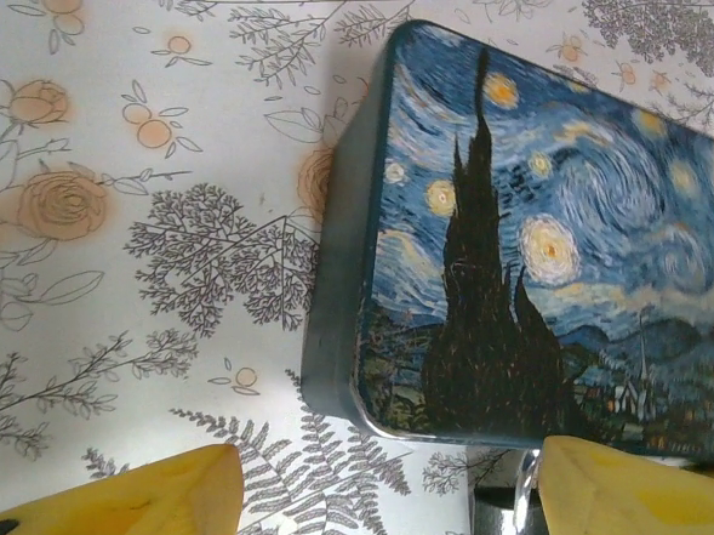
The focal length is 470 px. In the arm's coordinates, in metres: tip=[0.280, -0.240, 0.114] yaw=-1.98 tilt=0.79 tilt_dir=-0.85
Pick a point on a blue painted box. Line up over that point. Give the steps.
Blue painted box: pixel (548, 243)
Spot straight below the gripper: (291, 440)
Gap right in the picture ≈ 0.065 m
Gap up in the picture ≈ 0.061 m
Picture right, in the arm's axes = (cos(yaw), sin(yaw)) = (cos(-1.98), sin(-1.98)) = (-0.398, -0.917)
Picture up, in the arm's axes = (-sin(yaw), cos(yaw)) = (0.917, -0.398)
Move = gap right × picture right + gap up × picture up = 0.065 × (-0.398, -0.917) + 0.061 × (0.917, -0.398) = (0.030, -0.084) m
New position = tip + move = (0.280, -0.240) + (0.030, -0.084) = (0.310, -0.324) m
Length of the move = √(0.030² + (-0.084)²) = 0.089 m
Lined up already (within 0.02 m)? 0.089 ≥ 0.02, so no
